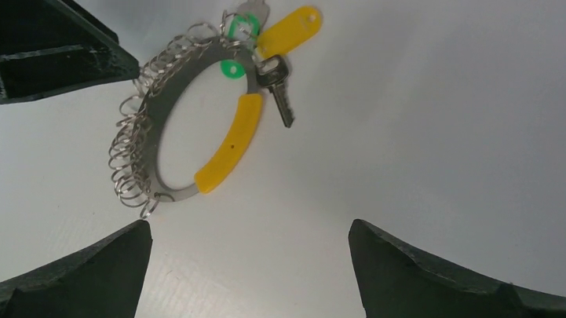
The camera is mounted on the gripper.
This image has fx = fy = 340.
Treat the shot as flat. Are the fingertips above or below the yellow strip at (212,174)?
Below.

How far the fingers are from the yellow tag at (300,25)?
About 16.1 centimetres.

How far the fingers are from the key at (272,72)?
About 13.3 centimetres.

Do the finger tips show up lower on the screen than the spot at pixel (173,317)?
No.

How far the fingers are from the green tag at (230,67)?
About 14.7 centimetres.

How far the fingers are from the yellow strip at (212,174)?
About 10.3 centimetres.

